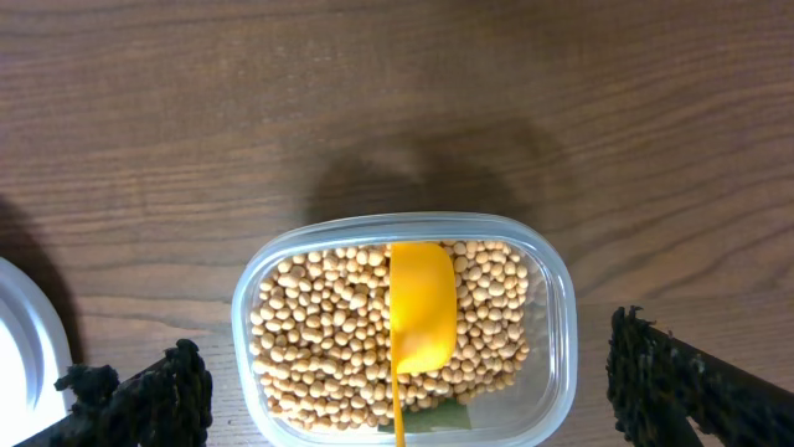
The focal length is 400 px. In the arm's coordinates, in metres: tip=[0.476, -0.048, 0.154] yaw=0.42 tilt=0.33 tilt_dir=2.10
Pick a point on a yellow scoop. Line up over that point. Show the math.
Yellow scoop: at (421, 304)
Where the gripper would land: (401, 272)
Offset right in the picture ≈ 0.010 m
Offset up in the picture ≈ -0.015 m
Picture right, in the arm's axes = (cos(yaw), sin(yaw)) = (cos(0.42), sin(0.42)) = (0.913, 0.408)
Picture up, in the arm's axes = (-sin(yaw), cos(yaw)) = (-0.408, 0.913)
Move = offset right · picture right + offset up · picture up = 0.010 · (0.913, 0.408) + (-0.015) · (-0.408, 0.913) = (0.015, -0.010) m
Target = tip + move = (0.476, -0.048) + (0.015, -0.010) = (0.491, -0.058) m
Distance to move = √(0.015² + (-0.010)²) = 0.018 m
Lined up to begin with (within 0.02 m)? 0.018 < 0.02, so yes
